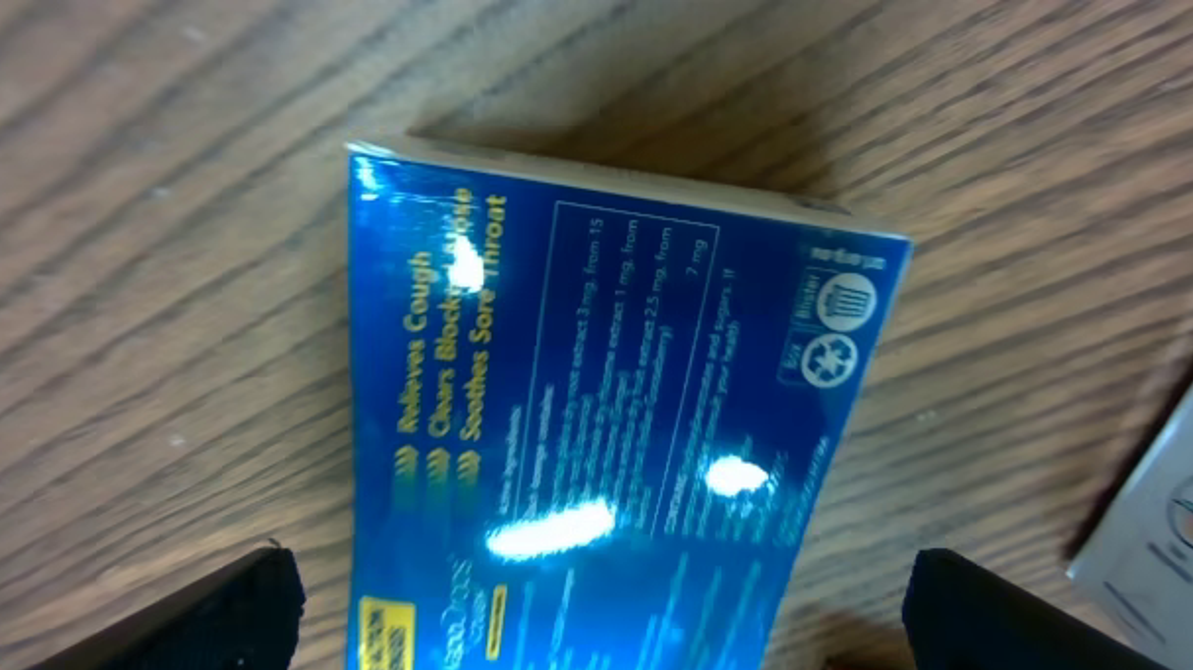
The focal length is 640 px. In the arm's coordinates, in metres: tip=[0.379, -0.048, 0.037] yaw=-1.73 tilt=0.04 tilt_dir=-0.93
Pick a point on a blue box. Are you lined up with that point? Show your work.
Blue box: pixel (620, 321)
Going straight down, the gripper lands at: (590, 522)
Error right in the picture ~ 0.004 m
Error up in the picture ~ 0.035 m
Picture right, in the arm's axes = (cos(yaw), sin(yaw)) = (cos(-1.73), sin(-1.73)) = (-0.159, -0.987)
Picture up, in the arm's axes = (-sin(yaw), cos(yaw)) = (0.987, -0.159)
Move = error right * picture right + error up * picture up = 0.004 * (-0.159, -0.987) + 0.035 * (0.987, -0.159) = (0.034, -0.010) m
Target = tip + move = (0.379, -0.048) + (0.034, -0.010) = (0.413, -0.058) m
Distance to move = sqrt(0.034**2 + (-0.010)**2) = 0.035 m
Lined up (within 0.02 m)? 0.035 >= 0.02, so no
